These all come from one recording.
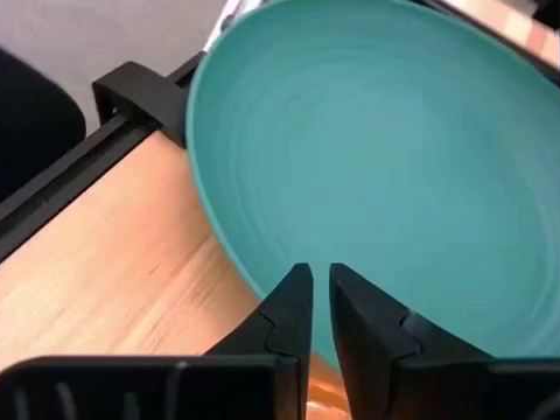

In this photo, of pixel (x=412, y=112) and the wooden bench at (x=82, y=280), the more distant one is pixel (x=412, y=112).
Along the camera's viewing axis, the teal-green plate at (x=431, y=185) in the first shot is 21.7 centimetres out.
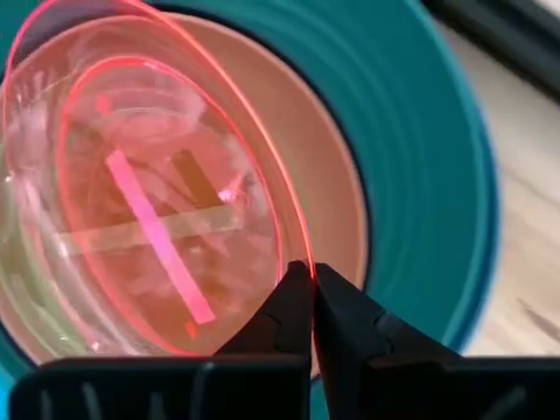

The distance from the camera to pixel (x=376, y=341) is 6.3 centimetres.
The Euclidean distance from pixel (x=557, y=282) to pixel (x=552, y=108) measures 9.2 centimetres.
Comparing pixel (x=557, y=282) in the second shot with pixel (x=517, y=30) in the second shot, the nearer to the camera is pixel (x=517, y=30) in the second shot.
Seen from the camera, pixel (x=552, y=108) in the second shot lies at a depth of 18.1 centimetres.
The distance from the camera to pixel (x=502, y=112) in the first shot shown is 24.4 centimetres.
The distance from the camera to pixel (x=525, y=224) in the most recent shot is 19.9 centimetres.
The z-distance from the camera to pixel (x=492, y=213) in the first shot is 21.7 centimetres.
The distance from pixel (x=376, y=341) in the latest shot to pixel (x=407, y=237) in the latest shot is 12.6 centimetres.
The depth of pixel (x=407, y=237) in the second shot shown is 18.0 centimetres.
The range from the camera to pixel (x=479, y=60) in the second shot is 18.2 centimetres.
